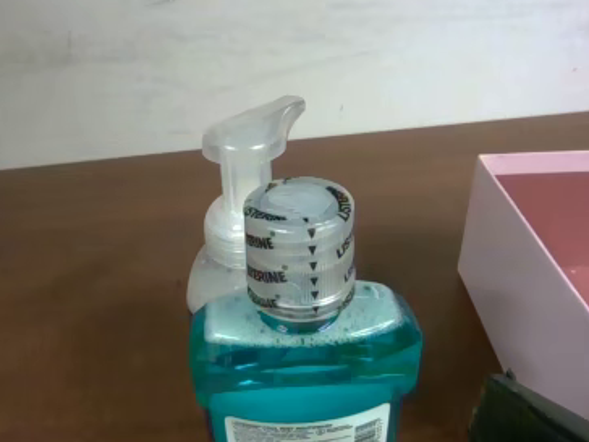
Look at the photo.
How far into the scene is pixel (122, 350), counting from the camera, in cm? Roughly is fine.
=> 34
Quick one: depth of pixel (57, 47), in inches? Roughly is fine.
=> 21
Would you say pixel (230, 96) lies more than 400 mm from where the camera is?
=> Yes
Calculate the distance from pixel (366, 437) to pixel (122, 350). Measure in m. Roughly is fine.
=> 0.21
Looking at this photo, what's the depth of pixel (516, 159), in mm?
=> 360
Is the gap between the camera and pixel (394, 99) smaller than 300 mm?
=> No
